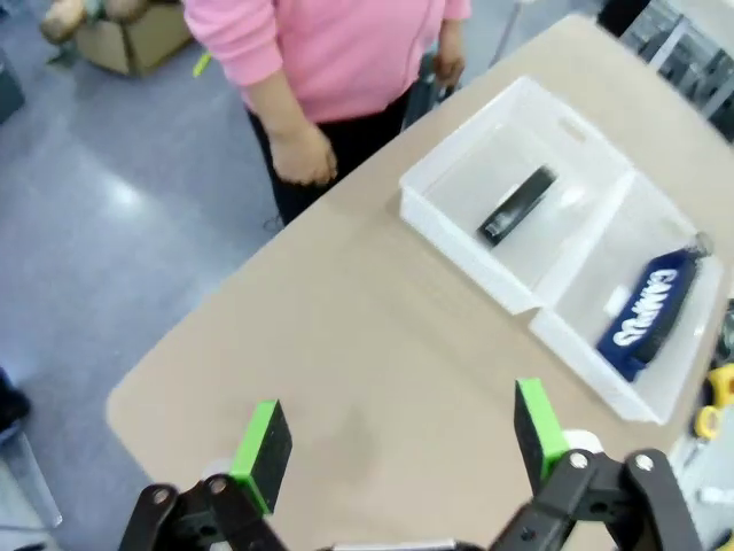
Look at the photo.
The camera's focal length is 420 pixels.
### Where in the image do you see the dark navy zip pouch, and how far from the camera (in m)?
(645, 311), 0.47 meters

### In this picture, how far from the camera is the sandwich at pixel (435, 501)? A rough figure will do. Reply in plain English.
I can't answer that: there isn't a sandwich in the photo.

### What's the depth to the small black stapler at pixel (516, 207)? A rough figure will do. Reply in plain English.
0.49 meters.

